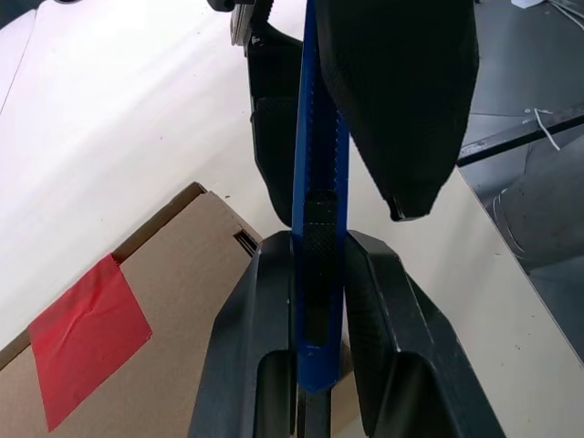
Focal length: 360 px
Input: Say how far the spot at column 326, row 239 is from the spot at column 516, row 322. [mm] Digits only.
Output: 124
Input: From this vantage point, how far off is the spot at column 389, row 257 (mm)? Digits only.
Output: 76
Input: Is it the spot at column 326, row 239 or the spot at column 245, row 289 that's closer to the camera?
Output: spot at column 245, row 289
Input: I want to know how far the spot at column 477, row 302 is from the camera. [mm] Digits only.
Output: 172
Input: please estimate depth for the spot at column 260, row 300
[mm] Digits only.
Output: 65
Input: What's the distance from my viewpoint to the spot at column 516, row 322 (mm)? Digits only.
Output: 161
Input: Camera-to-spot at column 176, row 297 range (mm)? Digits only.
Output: 138
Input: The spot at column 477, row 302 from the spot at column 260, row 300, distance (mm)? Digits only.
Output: 146
